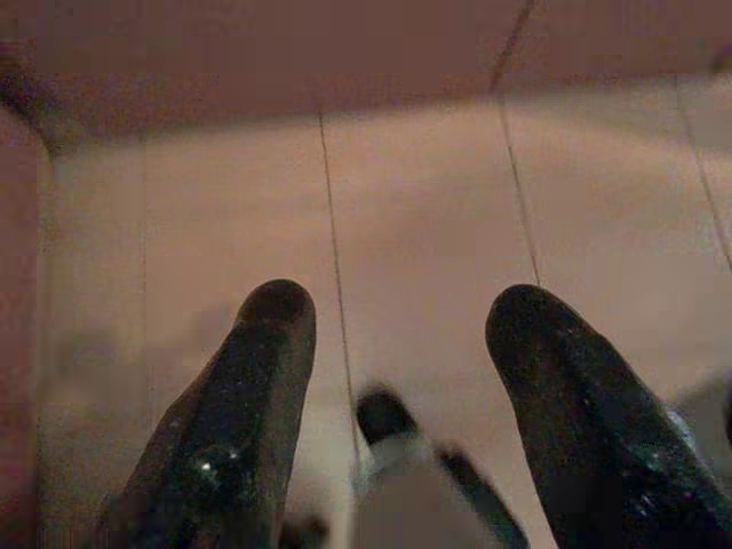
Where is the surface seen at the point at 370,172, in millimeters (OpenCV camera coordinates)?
(1, -149, 694)

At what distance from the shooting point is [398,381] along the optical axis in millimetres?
628

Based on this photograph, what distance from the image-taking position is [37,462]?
60.3 cm

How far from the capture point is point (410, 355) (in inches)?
25.04

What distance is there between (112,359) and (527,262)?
0.601 meters

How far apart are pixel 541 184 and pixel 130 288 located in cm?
62.1

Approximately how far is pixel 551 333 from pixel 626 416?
0.021 meters

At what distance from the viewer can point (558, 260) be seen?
0.664 meters

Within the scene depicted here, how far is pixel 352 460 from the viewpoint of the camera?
607 mm

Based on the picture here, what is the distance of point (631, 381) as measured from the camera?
2.63 inches

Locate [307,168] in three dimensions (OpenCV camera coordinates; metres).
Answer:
(-0.094, -0.155, 0.698)

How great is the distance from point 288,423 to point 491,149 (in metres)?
0.689

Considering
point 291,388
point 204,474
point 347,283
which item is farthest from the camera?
point 347,283

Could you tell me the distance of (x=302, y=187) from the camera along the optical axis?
69.2 centimetres

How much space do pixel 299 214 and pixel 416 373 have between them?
0.931 feet

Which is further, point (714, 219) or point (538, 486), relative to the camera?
point (714, 219)

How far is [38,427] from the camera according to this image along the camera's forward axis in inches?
24.10

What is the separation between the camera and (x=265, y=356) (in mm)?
70

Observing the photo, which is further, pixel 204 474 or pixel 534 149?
pixel 534 149

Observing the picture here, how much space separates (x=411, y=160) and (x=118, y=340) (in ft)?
1.624

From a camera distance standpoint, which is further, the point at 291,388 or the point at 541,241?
the point at 541,241

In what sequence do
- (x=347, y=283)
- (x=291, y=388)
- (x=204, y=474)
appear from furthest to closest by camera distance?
(x=347, y=283), (x=291, y=388), (x=204, y=474)

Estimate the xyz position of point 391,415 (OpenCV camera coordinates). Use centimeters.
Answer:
(2.9, 18.8, 60.3)
